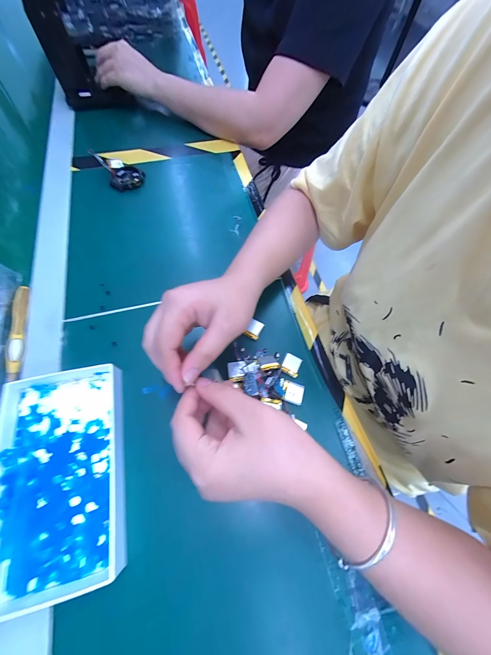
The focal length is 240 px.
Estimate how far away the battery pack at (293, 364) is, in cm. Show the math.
Edges: (296, 356), (287, 374)
Physical size ≈ 2.4 cm
Size in pixels = √((296 - 287)² + (374 - 356)²) = 20 px
Distance from the camera = focal length · physical size / size in pixels = 240 · 2.4 / 20 = 28.8 cm
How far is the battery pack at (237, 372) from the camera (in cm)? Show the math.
Edges: (236, 361), (236, 381)
Physical size ≈ 2.3 cm
Size in pixels = 381 - 361 = 20 px
Distance from the camera = focal length · physical size / size in pixels = 240 · 2.3 / 20 = 27.6 cm
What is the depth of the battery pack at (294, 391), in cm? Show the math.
Edges: (282, 389), (303, 396)
Physical size ≈ 2.4 cm
Size in pixels = √((303 - 282)² + (396 - 389)²) = 22 px
Distance from the camera = focal length · physical size / size in pixels = 240 · 2.4 / 22 = 26.2 cm
